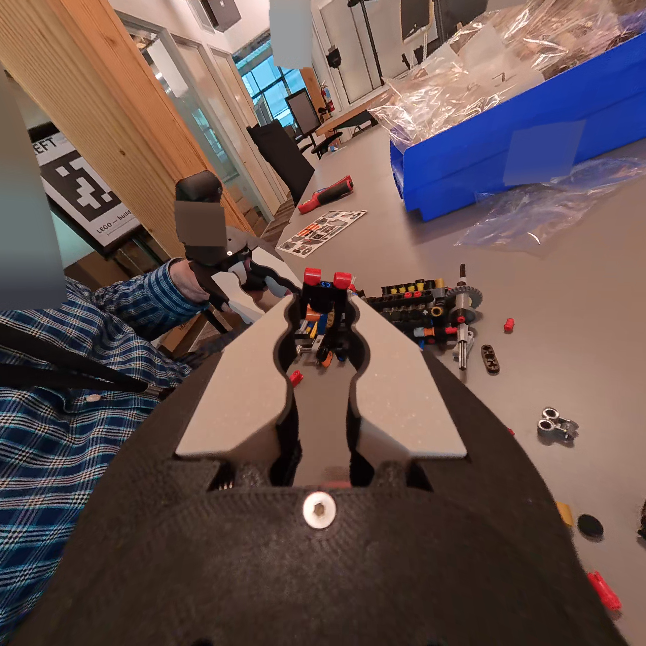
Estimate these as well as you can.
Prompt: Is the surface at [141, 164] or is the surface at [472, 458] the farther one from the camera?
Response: the surface at [141, 164]

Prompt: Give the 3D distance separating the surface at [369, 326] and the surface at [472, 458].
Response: 5.5 cm

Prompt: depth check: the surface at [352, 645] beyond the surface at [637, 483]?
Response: no

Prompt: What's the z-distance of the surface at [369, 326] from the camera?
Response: 10.6 cm

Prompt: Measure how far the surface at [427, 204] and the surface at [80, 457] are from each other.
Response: 45.0 cm

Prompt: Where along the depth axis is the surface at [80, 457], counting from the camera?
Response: 20.5 cm

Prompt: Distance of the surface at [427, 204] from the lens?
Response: 37.0 cm

